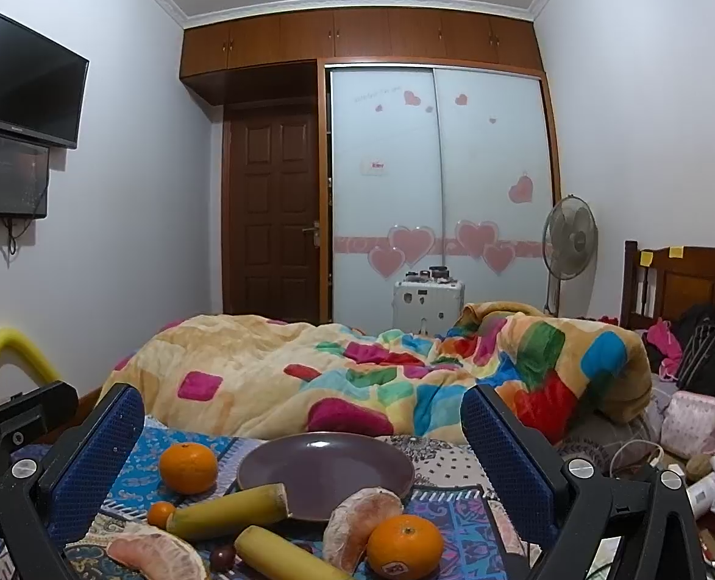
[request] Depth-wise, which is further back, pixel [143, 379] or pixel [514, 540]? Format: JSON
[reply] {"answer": "pixel [143, 379]"}
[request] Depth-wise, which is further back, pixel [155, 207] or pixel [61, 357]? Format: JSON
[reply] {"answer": "pixel [155, 207]"}
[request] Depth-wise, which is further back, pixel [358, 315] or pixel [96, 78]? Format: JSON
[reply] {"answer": "pixel [358, 315]"}
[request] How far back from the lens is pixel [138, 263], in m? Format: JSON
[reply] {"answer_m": 1.88}
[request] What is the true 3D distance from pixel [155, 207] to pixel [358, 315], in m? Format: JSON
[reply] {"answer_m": 1.44}
